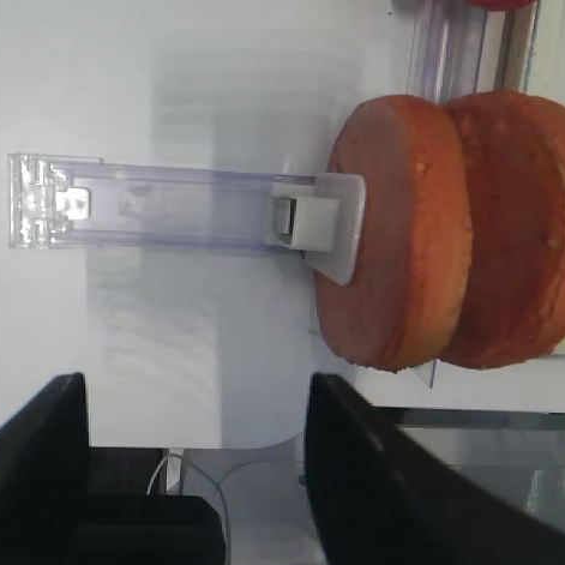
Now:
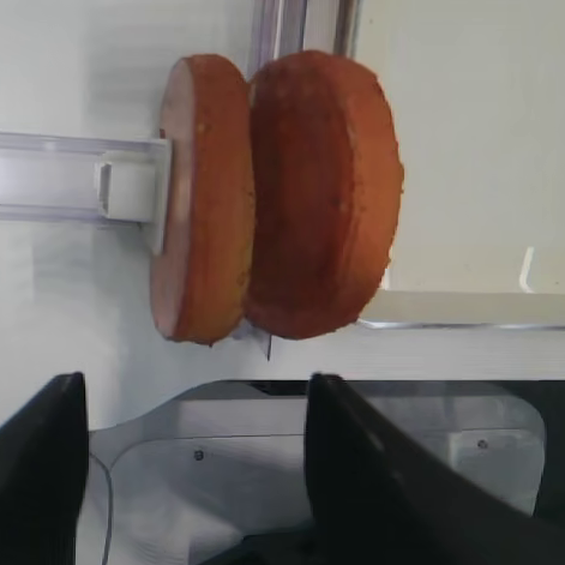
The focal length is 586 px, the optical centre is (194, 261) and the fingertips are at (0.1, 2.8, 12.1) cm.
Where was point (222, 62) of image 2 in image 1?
[423, 103]
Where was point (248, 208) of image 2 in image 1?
[465, 242]
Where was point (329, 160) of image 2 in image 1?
[534, 196]
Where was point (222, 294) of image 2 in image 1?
[433, 323]
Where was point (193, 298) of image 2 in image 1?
[406, 326]
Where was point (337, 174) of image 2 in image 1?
[545, 210]
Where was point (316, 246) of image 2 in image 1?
[515, 280]
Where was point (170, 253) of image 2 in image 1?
[367, 284]
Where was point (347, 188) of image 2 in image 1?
[557, 224]
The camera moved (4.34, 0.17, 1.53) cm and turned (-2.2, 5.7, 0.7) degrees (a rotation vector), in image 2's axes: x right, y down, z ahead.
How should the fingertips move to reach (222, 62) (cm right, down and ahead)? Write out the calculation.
In image 1: (423, 103)
Lens distortion: small
Corrected for the turn = (423, 103) rotated by (2.2, -5.7, -0.7) degrees = (358, 82)
Disparity in x = 358 − 222 = 136 px
Pixels from centre = 358 − 194 = 164 px
Depth = (focal length × move right − pixels from centre × move ahead) ÷ disparity = (586 × 4.34 − 164 × 1.53) ÷ 136 = (2543.24 − 250.92) ÷ 136 = 2292.32 ÷ 136 = 16.9 cm
Right of the camera = (x − centre x) × depth ÷ focal length = (222 − 194) × 16.9 ÷ 586 = 0.8 cm
Down from the camera = (y − centre y) × depth ÷ focal length = (62 − 261) × 16.9 ÷ 586 = -5.7 cm
From the fingertips = (right, down, depth) − fingertips = (0.8, -5.7, 16.9) − (0.1, 2.8, 12.1) = (0.7, -8.5, 4.8) cm
Between the fingers? no
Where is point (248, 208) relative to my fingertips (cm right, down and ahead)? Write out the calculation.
In image 1: (465, 242)
Lens distortion: small
Corrected for the turn = (465, 242) rotated by (2.2, -5.7, -0.7) degrees = (397, 218)
Disparity in x = 397 − 248 = 149 px
Pixels from centre = 397 − 194 = 203 px
Depth = (focal length × move right − pixels from centre × move ahead) ÷ disparity = (586 × 4.34 − 203 × 1.53) ÷ 149 = (2543.24 − 310.59) ÷ 149 = 2232.65 ÷ 149 = 15.0 cm
Right of the camera = (x − centre x) × depth ÷ focal length = (248 − 194) × 15.0 ÷ 586 = 1.4 cm
Down from the camera = (y − centre y) × depth ÷ focal length = (208 − 261) × 15.0 ÷ 586 = -1.4 cm
From the fingertips = (right, down, depth) − fingertips = (1.4, -1.4, 15.0) − (0.1, 2.8, 12.1) = (1.3, -4.2, 2.9) cm
Between the fingers? no
